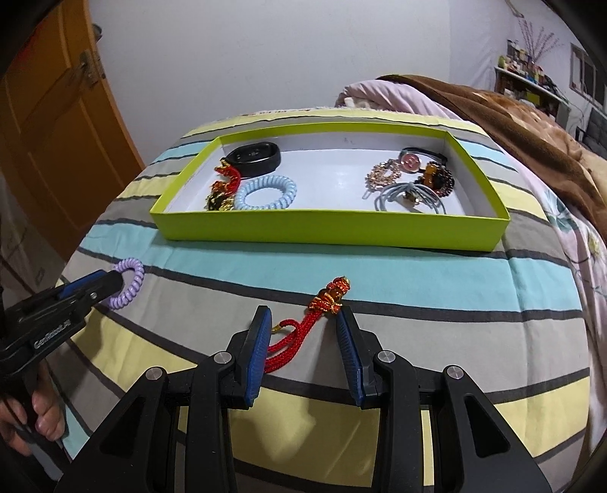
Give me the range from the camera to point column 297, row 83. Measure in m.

1.010 metres

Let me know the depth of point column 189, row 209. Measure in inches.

8.3 inches

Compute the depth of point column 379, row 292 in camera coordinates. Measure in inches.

5.2 inches

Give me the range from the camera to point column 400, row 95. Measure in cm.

43.5 centimetres

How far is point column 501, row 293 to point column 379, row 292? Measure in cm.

9.1 centimetres

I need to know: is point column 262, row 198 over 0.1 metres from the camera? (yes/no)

Yes

